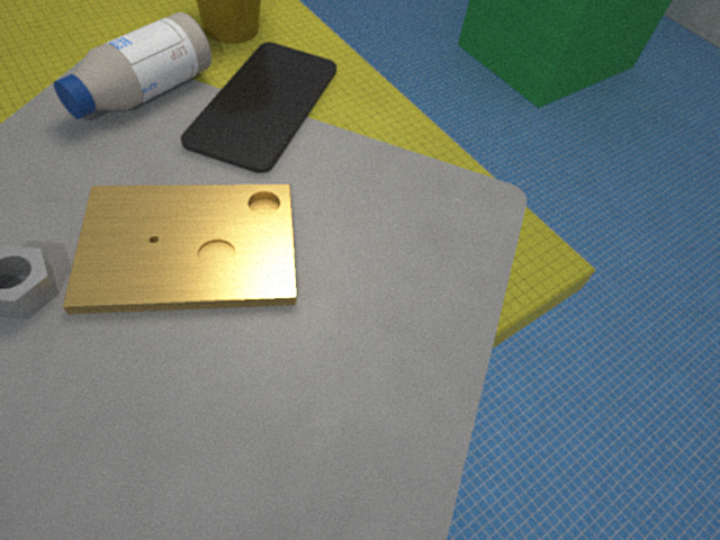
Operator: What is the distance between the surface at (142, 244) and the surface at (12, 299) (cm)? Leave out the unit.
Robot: 7.9
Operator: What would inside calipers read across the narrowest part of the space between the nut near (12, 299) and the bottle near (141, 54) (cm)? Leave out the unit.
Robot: 12.7
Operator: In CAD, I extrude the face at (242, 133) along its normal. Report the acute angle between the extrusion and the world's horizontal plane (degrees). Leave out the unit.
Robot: 90
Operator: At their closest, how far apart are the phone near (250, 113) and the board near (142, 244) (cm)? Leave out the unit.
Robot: 2.0
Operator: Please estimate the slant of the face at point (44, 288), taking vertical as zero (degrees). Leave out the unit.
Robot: 0
